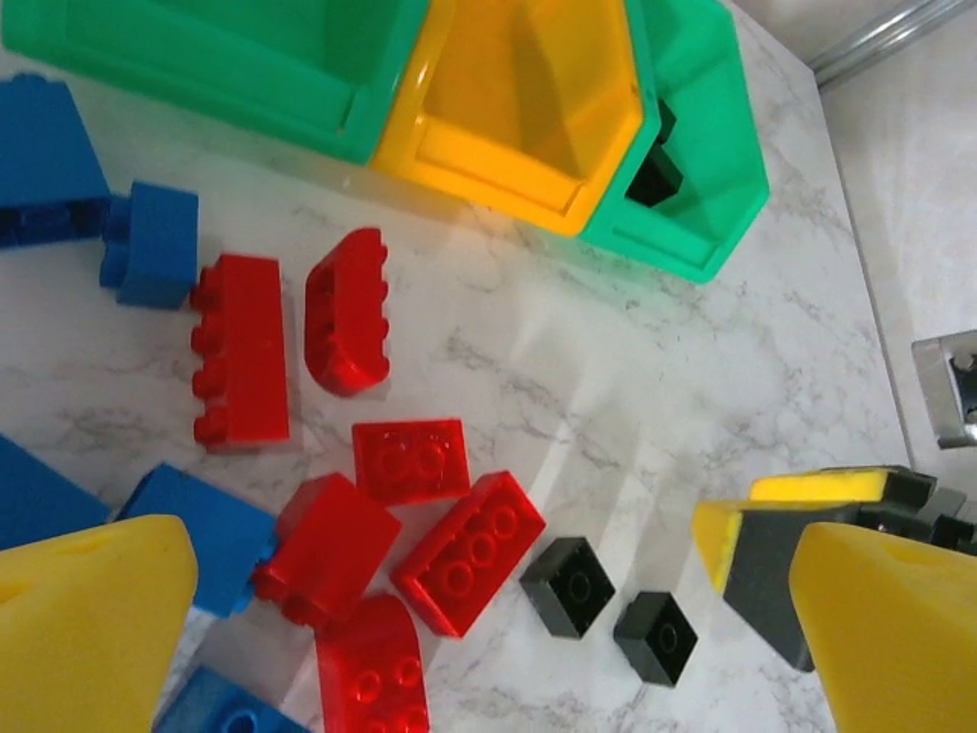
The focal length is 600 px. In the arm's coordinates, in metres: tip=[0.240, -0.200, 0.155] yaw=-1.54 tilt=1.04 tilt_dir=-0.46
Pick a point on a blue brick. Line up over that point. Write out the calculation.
Blue brick: at (55, 197)
Where the gripper would land: (258, 560)
Offset right in the picture ~ -0.072 m
Offset up in the picture ~ 0.097 m
Picture right, in the arm's axes = (cos(yaw), sin(yaw)) = (cos(-1.54), sin(-1.54)) = (0.031, -1.000)
Picture up, in the arm's axes = (-sin(yaw), cos(yaw)) = (1.000, 0.031)
Move = offset right * picture right + offset up * picture up = -0.072 * (0.031, -1.000) + 0.097 * (1.000, 0.031) = (0.095, 0.075) m
Goal = tip + move = (0.240, -0.200) + (0.095, 0.075) = (0.335, -0.125) m
Length of the move = sqrt(0.095**2 + 0.075**2) = 0.121 m
Lined up before moving (within 0.02 m)? 0.121 >= 0.02, so no
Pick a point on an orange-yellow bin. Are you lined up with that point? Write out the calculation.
Orange-yellow bin: at (516, 115)
Where the gripper would land: (258, 560)
Offset right in the picture ~ 0.121 m
Offset up in the picture ~ 0.253 m
Picture right, in the arm's axes = (cos(yaw), sin(yaw)) = (cos(-1.54), sin(-1.54)) = (0.031, -1.000)
Picture up, in the arm's axes = (-sin(yaw), cos(yaw)) = (1.000, 0.031)
Move = offset right * picture right + offset up * picture up = 0.121 * (0.031, -1.000) + 0.253 * (1.000, 0.031) = (0.257, -0.113) m
Goal = tip + move = (0.240, -0.200) + (0.257, -0.113) = (0.497, -0.313) m
Length of the move = sqrt(0.257**2 + (-0.113)**2) = 0.281 m
Lined up (within 0.02 m)? 0.281 >= 0.02, so no
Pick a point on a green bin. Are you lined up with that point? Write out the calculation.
Green bin: at (307, 72)
Where the gripper would land: (258, 560)
Offset right in the picture ~ -0.012 m (measured in the arm's xy plane; from this camera angle, the point appears right of the landing spot)
Offset up in the picture ~ 0.170 m
Picture right, in the arm's axes = (cos(yaw), sin(yaw)) = (cos(-1.54), sin(-1.54)) = (0.031, -1.000)
Picture up, in the arm's axes = (-sin(yaw), cos(yaw)) = (1.000, 0.031)
Move = offset right * picture right + offset up * picture up = -0.012 * (0.031, -1.000) + 0.170 * (1.000, 0.031) = (0.170, 0.017) m
Goal = tip + move = (0.240, -0.200) + (0.170, 0.017) = (0.410, -0.183) m
Length of the move = sqrt(0.170**2 + 0.017**2) = 0.171 m
Lined up (within 0.02 m)? 0.171 >= 0.02, so no
